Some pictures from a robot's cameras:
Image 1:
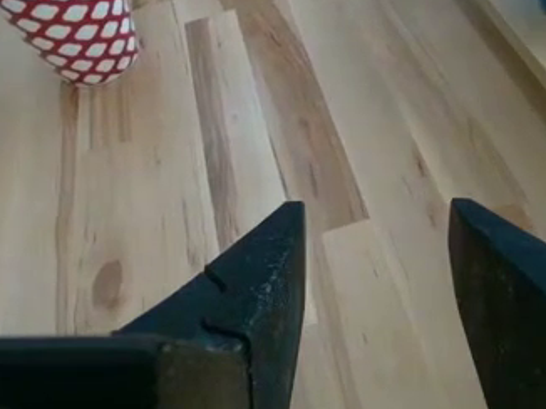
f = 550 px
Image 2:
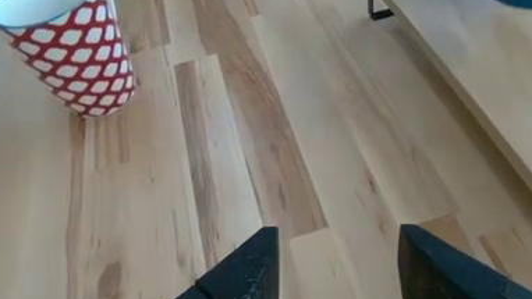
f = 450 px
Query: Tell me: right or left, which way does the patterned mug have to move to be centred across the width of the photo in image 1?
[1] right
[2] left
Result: 1
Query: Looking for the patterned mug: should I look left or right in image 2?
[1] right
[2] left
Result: 2
